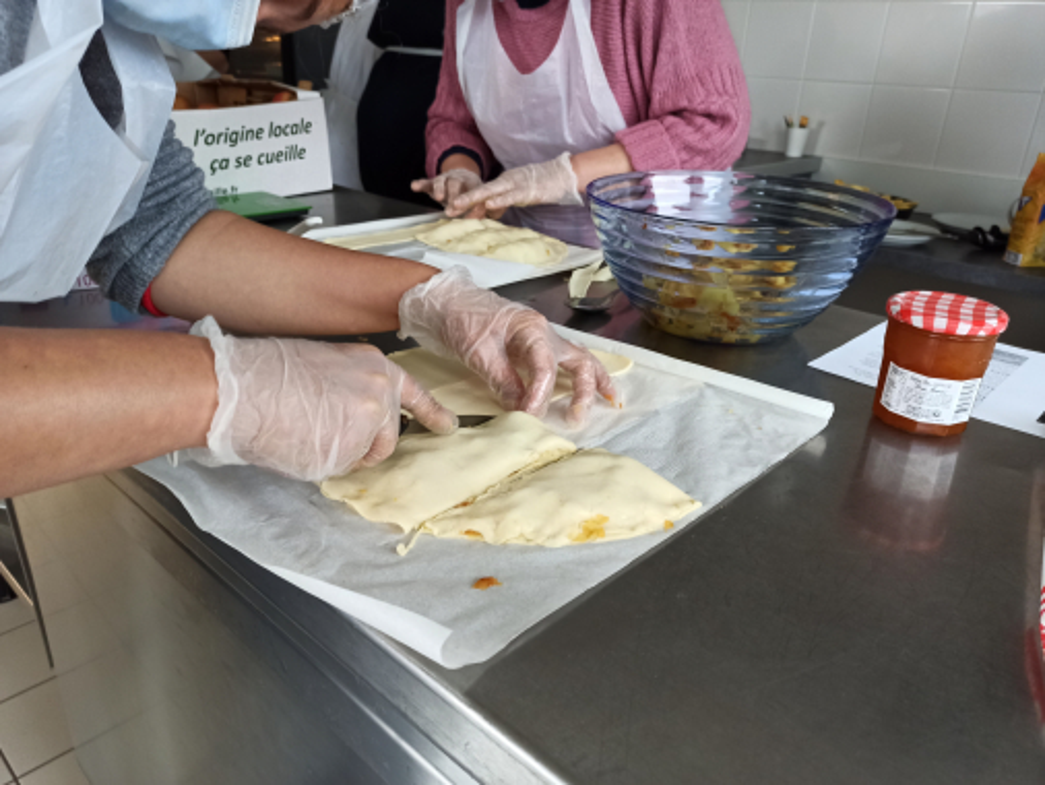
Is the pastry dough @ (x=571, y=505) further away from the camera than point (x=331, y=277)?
no
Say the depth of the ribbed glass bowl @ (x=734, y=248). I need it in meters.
0.783
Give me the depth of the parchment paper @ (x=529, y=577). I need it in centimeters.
53.4
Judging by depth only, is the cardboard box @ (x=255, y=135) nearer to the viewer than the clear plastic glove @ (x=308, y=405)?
no
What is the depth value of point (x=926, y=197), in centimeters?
168.8
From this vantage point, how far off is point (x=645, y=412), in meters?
0.705
